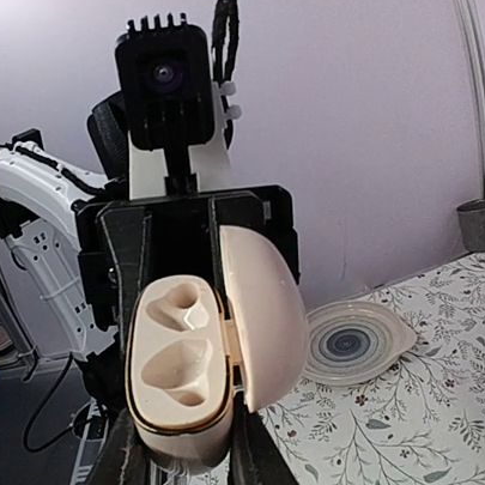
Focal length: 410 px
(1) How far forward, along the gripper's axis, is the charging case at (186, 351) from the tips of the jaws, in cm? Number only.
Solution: 0.5
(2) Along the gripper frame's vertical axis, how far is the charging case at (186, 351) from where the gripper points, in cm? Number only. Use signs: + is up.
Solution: 2.1
